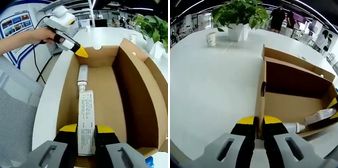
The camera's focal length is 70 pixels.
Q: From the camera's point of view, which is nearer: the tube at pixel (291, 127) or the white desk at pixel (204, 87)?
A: That would be the tube.
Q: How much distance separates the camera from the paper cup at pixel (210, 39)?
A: 32.1 cm or so.
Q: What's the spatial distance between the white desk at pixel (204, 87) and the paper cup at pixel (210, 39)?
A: Looks like 31.3 cm.
